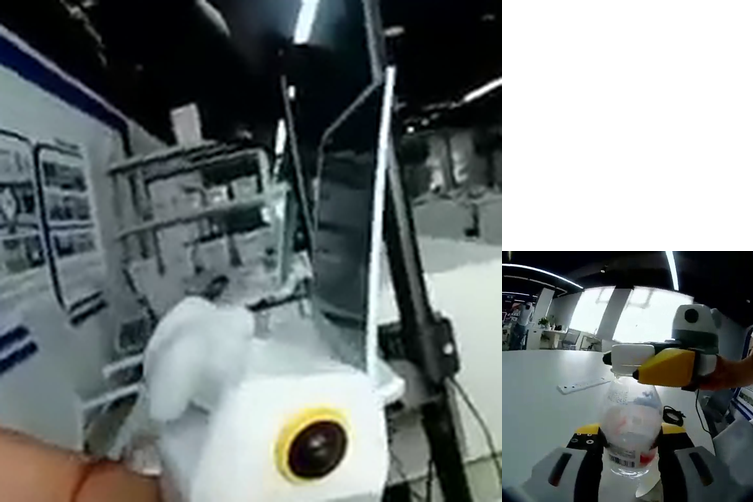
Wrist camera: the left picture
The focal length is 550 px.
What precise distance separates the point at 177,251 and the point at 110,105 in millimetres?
1376

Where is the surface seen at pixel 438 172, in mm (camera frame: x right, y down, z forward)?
(1662, -724, 4738)

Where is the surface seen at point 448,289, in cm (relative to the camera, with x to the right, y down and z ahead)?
(63.5, 12.4, 167.8)

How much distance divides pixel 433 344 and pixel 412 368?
0.033 meters

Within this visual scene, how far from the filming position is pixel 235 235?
14.980 feet

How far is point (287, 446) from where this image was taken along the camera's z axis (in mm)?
159

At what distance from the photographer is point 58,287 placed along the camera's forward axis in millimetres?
3395

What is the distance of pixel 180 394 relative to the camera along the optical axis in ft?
0.569

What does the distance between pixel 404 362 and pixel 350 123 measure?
243 mm

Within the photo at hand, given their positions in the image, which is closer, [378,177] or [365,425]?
[365,425]

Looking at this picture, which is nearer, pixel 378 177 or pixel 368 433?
pixel 368 433

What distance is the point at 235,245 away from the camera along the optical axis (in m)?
4.545

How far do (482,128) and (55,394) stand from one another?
4118 mm

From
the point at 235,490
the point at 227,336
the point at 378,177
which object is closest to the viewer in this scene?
the point at 235,490

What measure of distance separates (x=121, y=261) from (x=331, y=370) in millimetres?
4490

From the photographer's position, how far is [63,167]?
12.316 ft

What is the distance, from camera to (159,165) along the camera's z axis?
187.49 inches

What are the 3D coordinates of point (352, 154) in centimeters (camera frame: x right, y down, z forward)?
(8.9, -8.7, 49.2)

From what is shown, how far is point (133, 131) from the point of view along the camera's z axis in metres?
4.871

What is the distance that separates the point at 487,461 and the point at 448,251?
84.6cm

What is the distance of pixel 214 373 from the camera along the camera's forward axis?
0.557ft

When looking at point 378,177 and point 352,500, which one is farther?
point 378,177

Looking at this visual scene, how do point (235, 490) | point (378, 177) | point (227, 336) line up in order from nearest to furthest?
point (235, 490), point (227, 336), point (378, 177)
